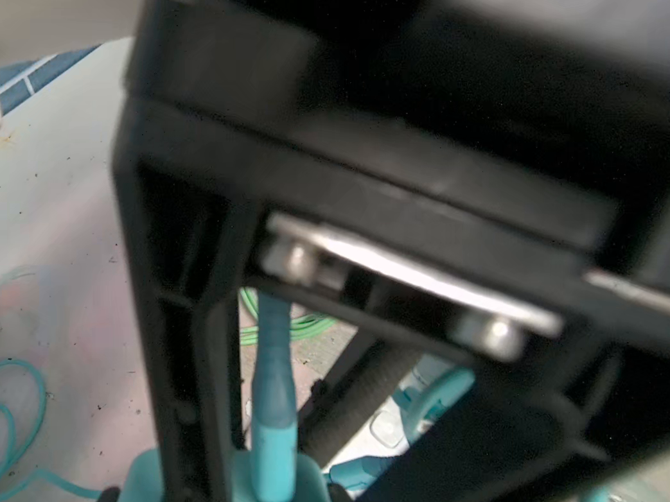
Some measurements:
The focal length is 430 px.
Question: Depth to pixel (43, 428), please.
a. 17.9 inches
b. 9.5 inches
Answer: b

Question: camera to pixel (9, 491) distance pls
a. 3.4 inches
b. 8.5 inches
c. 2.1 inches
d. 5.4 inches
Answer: b

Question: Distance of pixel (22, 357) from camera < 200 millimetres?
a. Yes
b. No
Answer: b

